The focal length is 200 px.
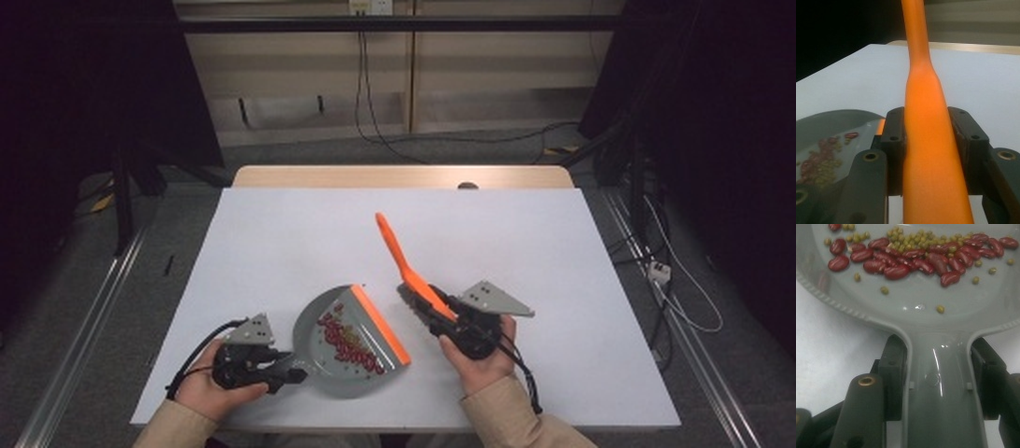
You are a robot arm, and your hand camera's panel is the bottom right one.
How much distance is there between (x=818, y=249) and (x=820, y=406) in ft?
0.31

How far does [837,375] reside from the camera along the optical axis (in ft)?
0.35

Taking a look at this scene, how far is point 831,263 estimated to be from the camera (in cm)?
12.1

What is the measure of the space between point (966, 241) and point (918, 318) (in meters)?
0.09

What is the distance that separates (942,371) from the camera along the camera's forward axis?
7.9 centimetres

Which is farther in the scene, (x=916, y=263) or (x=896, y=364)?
(x=916, y=263)

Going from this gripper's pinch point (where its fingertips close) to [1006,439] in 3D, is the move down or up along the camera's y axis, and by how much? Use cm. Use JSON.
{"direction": "down", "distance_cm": 2.6}

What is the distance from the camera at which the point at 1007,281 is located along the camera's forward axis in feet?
0.47

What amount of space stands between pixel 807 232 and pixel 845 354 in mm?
80

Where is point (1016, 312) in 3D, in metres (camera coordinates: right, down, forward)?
(0.064, -0.014, 0.117)

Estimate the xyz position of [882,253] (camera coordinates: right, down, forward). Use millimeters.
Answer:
(-17, -53, 131)

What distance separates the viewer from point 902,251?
0.14 m

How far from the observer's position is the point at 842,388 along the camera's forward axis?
10.4 cm

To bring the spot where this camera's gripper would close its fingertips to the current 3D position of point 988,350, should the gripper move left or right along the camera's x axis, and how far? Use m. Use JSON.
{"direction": "right", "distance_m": 0.019}

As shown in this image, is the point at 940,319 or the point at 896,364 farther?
the point at 940,319

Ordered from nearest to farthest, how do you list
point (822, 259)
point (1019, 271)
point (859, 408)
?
point (859, 408), point (822, 259), point (1019, 271)

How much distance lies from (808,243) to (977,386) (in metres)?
0.12

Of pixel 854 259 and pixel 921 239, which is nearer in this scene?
pixel 854 259

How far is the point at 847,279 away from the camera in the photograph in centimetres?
12.1

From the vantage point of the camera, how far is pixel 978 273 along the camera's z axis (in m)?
0.15

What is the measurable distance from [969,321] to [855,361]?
0.07m

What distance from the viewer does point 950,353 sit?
83 mm

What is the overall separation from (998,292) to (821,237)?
0.12 meters

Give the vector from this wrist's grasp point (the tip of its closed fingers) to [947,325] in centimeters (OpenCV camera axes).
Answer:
(0.8, -1.3, -0.4)

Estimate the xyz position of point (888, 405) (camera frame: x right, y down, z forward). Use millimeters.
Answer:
(-7, 24, 69)

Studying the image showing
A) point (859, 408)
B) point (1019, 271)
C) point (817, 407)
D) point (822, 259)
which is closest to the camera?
point (859, 408)

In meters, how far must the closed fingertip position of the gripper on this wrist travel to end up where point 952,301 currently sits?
0.03
